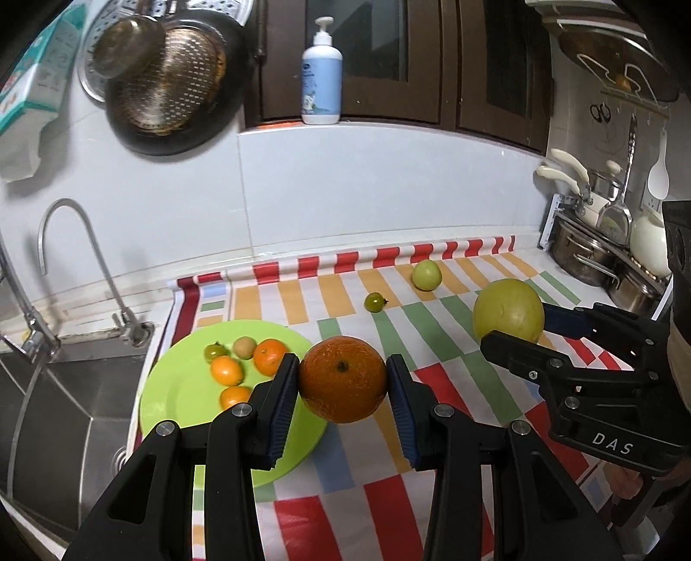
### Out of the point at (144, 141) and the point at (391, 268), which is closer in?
the point at (144, 141)

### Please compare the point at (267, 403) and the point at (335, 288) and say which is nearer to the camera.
the point at (267, 403)

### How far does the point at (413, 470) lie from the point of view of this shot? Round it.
20 centimetres

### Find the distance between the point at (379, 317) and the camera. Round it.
37 centimetres

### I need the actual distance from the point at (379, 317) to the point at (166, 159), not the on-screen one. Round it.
39 centimetres

